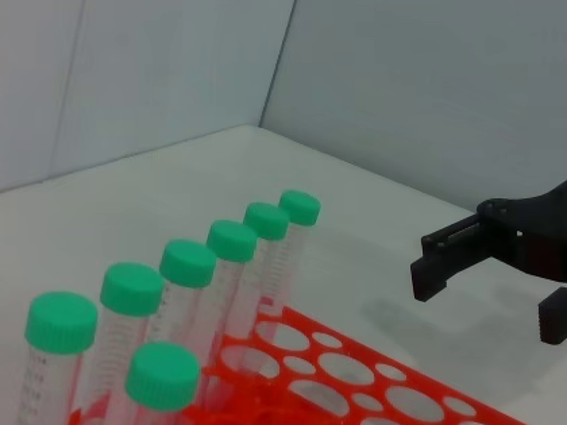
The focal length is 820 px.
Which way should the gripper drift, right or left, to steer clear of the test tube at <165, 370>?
right

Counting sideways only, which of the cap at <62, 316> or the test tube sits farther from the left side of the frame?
the test tube

